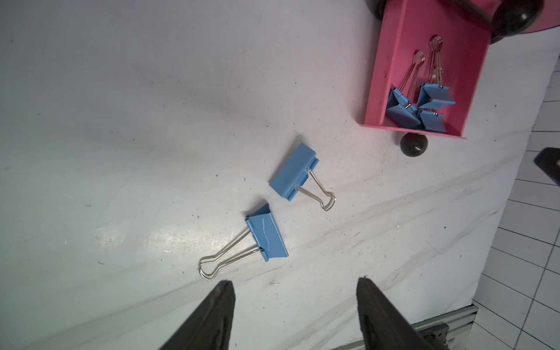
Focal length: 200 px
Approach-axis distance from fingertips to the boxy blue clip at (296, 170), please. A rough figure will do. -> 11 cm
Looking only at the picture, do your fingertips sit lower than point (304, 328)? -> no
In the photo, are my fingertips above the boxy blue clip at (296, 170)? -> no
